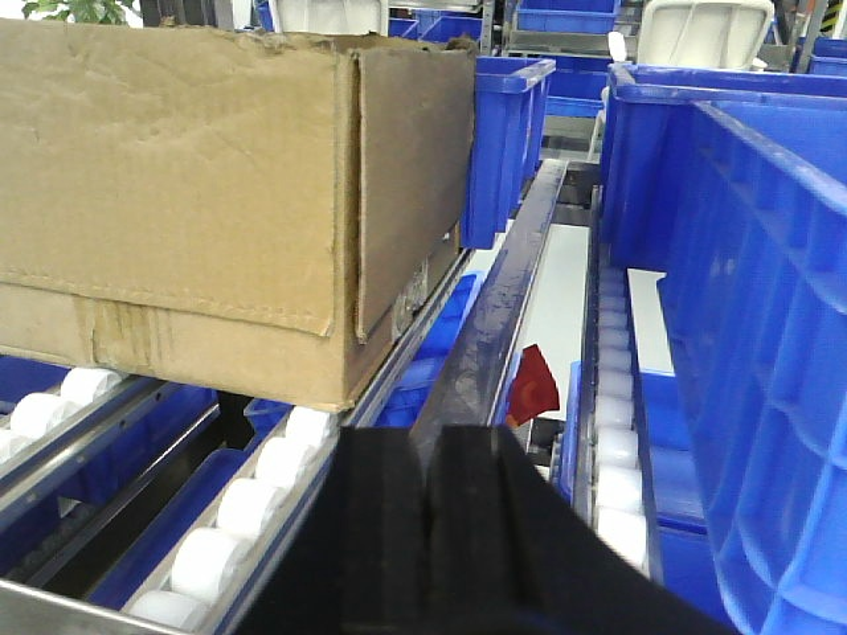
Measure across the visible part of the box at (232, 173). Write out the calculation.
Real size ≈ 19.5 cm
Opposite edges: (222, 388), (239, 34)
Size in pixels = √((239 - 222)² + (388 - 34)²) = 354 px
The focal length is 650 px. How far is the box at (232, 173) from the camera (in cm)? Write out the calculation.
Distance = focal length × real size / size in pixels = 650 × 19.5 / 354 = 35.8 cm
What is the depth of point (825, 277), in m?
0.217
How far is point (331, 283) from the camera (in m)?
0.331
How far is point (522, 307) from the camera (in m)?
0.501
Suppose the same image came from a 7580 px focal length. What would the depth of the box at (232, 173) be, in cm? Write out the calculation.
Distance = focal length × real size / size in pixels = 7580 × 19.5 / 354 = 417.5 cm
